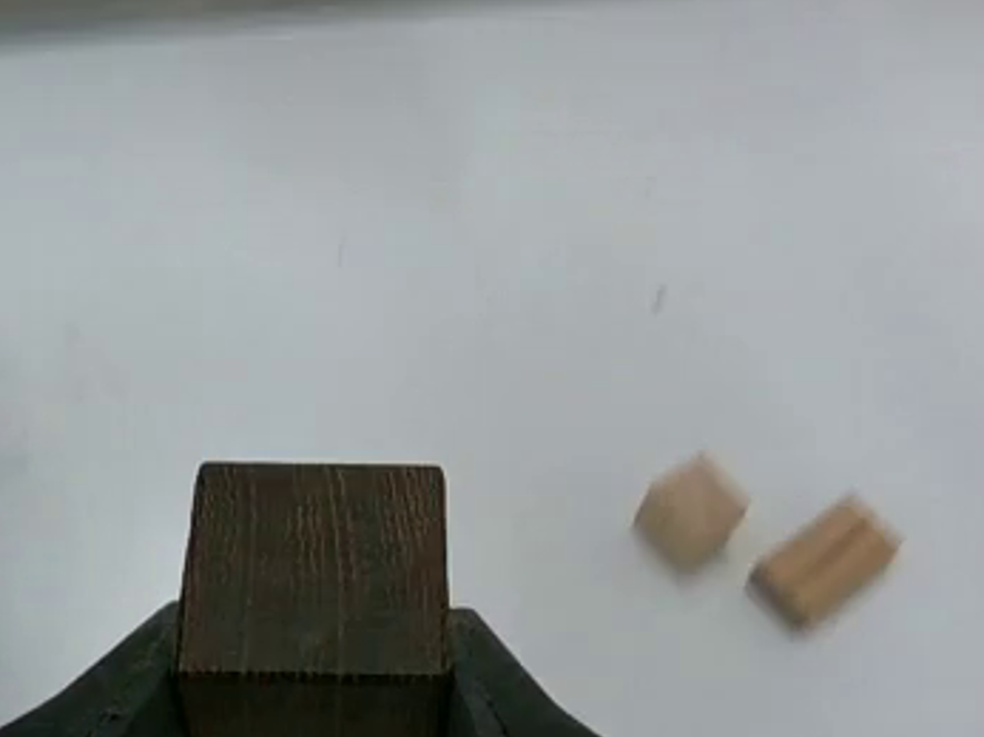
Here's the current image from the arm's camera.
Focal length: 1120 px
If a bug swapped left and right in a detector, which object would it wrongly call the left one, the small tan cube located at (689, 516) or the dark brown block located at (311, 667)? the small tan cube
To help someone find the small tan cube located at (689, 516), should I tell them to look right of the dark brown block located at (311, 667) in the image? yes
